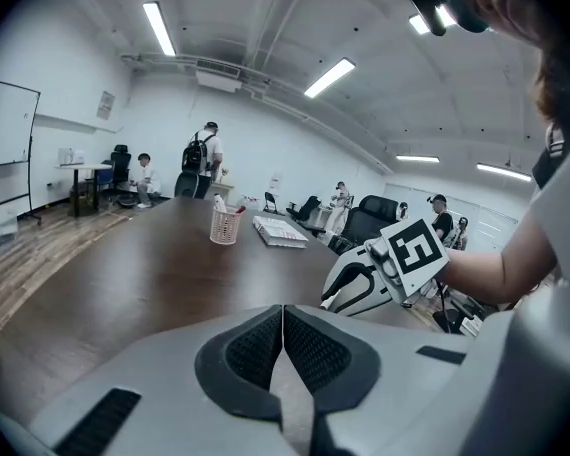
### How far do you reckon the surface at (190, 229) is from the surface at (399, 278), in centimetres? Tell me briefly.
The distance of the surface at (190, 229) from the surface at (399, 278) is about 55.6 centimetres.

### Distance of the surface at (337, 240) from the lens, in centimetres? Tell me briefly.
In this image, the depth of the surface at (337, 240) is roughly 111.2 centimetres.

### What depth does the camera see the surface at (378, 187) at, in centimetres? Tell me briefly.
The camera is separated from the surface at (378, 187) by 510.1 centimetres.

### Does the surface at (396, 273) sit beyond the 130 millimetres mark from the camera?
yes

